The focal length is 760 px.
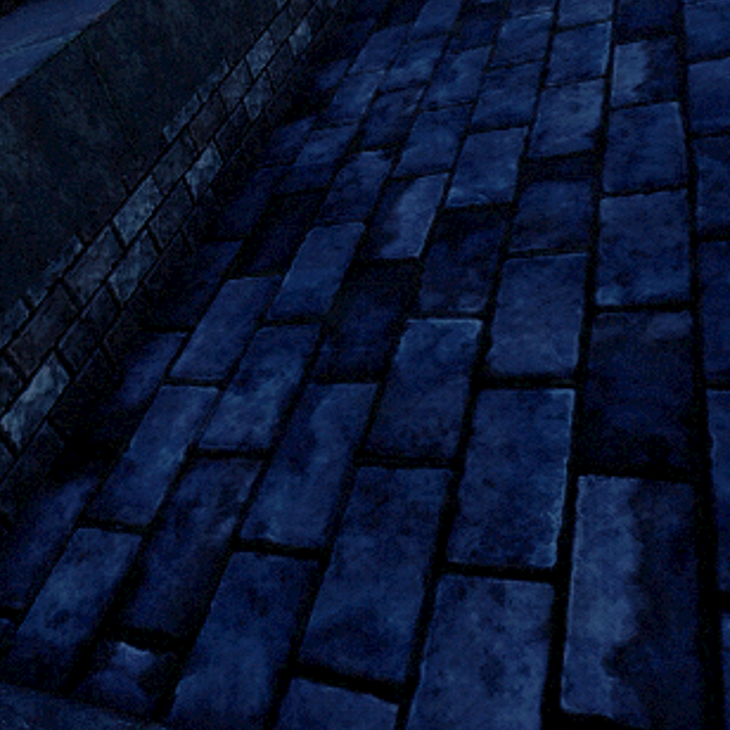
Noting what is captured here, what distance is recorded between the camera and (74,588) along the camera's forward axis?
6.76ft

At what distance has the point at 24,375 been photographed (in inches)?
94.1

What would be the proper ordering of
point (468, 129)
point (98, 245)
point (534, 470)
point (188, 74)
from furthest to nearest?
point (468, 129)
point (188, 74)
point (98, 245)
point (534, 470)

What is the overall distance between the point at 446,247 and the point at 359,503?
3.95ft

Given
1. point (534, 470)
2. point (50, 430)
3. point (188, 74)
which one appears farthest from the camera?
point (188, 74)

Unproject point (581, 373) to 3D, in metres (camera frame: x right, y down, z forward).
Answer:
(0.59, 0.02, 2.28)

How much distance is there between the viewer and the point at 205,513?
2193mm

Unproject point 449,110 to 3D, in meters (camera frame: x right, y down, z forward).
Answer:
(0.37, -1.21, 3.72)

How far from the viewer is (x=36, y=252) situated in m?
2.44

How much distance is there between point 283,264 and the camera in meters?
3.12

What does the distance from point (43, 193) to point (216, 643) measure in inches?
63.4

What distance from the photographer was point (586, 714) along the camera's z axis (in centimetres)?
158

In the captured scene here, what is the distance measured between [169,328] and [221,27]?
5.33 feet

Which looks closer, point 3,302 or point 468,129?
point 3,302

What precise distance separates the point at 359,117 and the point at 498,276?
5.56ft

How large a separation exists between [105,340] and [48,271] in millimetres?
384

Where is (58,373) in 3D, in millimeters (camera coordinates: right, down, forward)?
(-1090, 29, 2540)

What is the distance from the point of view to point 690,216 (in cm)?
267

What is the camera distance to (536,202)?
2.97m

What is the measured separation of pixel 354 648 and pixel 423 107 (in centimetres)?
287

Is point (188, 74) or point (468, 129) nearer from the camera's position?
point (188, 74)

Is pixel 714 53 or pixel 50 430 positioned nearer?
pixel 50 430

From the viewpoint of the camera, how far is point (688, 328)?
230 centimetres
